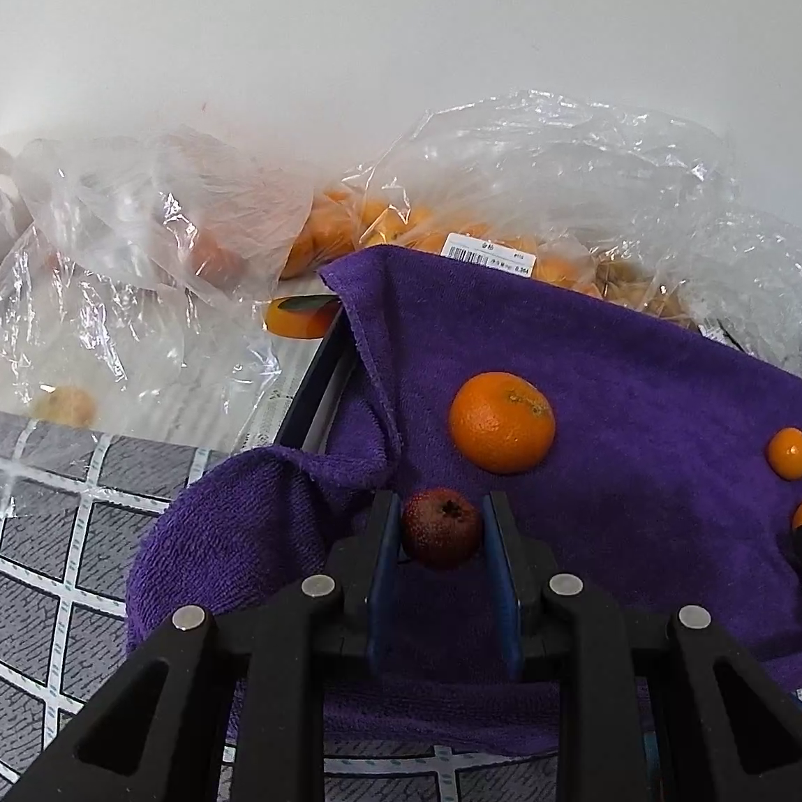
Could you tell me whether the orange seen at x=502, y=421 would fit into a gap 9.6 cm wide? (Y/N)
Y.

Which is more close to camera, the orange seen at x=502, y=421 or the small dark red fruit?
small dark red fruit

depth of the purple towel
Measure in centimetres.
17.4

